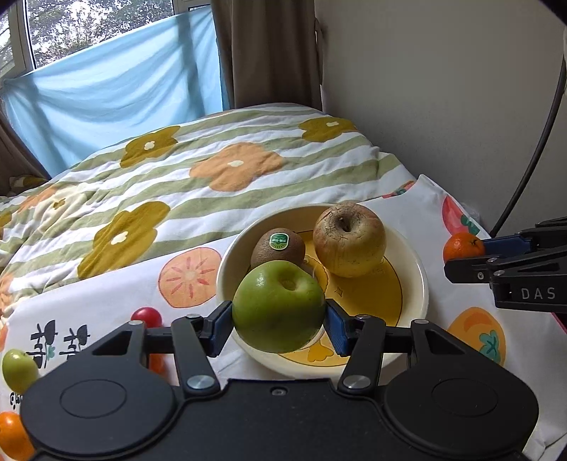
[request] Looking at this photo, what's the depth of pixel (426, 427) (centimetres)? Leave out the unit.
[reply] 4
[request] Looking at this photo, what's the depth of pixel (412, 233) (centimetres)? Leave out the unit.
[reply] 31
[request] Looking at this photo, what's the depth of pixel (338, 231) (centimetres)? Leave out the unit.
[reply] 24
[request] Looking at this photo, what's the depth of pixel (347, 262) (centimetres)? Leave out the unit.
[reply] 23
